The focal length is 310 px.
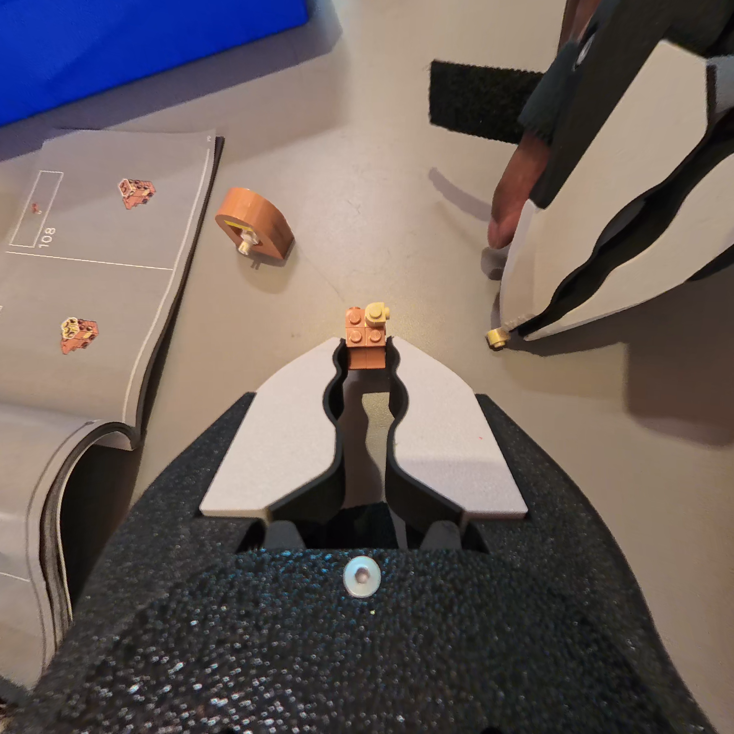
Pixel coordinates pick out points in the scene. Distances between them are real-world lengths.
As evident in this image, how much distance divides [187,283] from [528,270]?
17.8cm

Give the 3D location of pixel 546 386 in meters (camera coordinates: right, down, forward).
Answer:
(0.087, 0.010, 0.150)

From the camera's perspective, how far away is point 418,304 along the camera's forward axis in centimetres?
16.5

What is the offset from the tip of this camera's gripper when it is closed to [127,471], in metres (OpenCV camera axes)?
(-0.124, 0.065, 0.017)

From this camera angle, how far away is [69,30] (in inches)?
7.12

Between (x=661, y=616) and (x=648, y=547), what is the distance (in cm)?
2.6

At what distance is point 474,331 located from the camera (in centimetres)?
15.9

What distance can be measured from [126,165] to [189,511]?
0.24 m

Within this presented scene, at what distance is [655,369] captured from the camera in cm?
14.7

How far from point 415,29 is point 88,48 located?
0.20 meters

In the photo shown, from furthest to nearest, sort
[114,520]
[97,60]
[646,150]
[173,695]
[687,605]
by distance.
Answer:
[97,60]
[114,520]
[687,605]
[646,150]
[173,695]

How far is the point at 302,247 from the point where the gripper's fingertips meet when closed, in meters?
0.08

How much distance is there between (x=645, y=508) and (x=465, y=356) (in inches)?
4.00

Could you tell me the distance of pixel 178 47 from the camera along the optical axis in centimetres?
20.3

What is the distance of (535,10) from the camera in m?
0.20

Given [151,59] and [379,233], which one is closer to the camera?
[379,233]

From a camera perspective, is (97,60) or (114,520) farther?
(97,60)

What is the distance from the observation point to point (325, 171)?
0.19 m

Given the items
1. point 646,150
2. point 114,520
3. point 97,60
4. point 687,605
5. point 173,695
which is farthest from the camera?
point 97,60

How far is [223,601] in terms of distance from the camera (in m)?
0.05

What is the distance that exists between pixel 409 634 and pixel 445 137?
228 millimetres

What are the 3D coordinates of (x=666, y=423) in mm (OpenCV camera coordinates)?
(138, 26, 142)

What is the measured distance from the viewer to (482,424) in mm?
83

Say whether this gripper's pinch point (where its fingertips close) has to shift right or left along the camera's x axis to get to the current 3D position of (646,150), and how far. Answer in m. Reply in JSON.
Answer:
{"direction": "right", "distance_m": 0.080}

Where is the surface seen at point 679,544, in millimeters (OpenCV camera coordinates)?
(134, 76, 132)

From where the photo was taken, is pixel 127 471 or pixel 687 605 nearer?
pixel 687 605

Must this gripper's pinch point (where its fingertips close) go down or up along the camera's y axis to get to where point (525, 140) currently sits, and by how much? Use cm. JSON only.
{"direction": "up", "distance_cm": 6.8}
